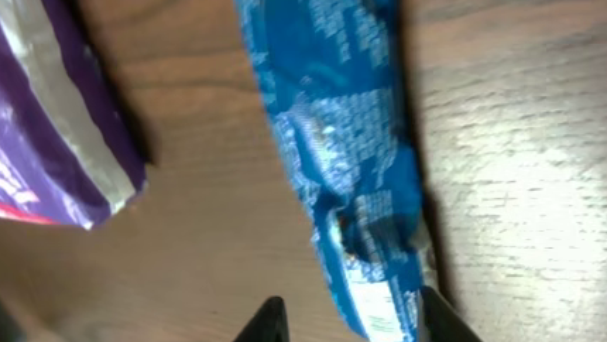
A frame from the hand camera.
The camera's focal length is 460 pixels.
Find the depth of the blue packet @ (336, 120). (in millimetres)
Close to 156mm.

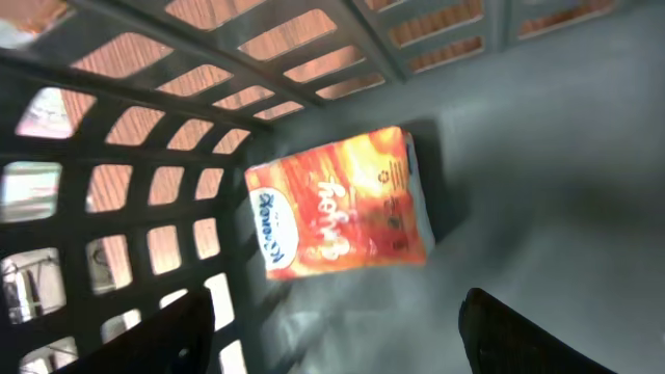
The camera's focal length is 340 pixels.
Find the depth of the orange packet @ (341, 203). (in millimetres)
Close to 131mm.

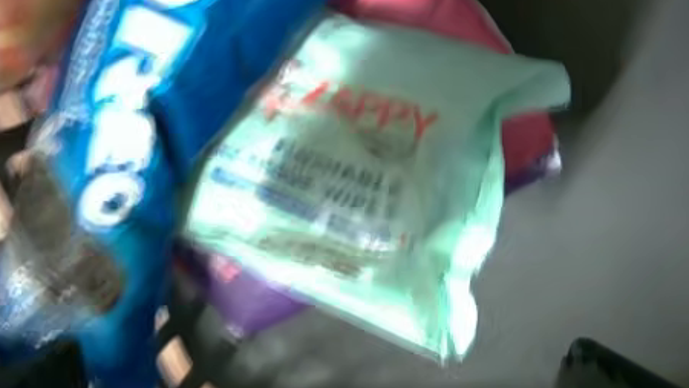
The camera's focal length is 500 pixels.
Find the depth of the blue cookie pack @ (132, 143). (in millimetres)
Close to 105mm.

